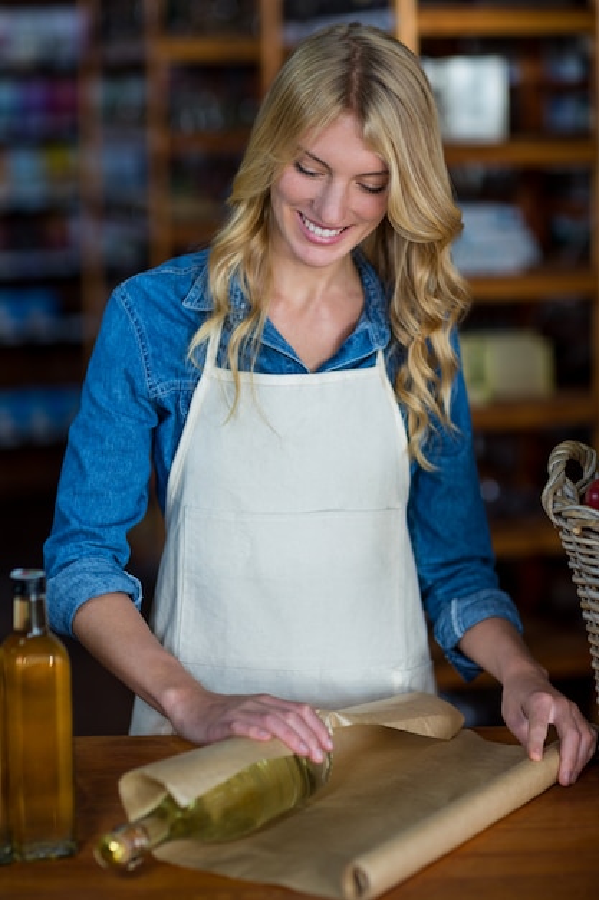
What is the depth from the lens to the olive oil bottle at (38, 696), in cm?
196.3
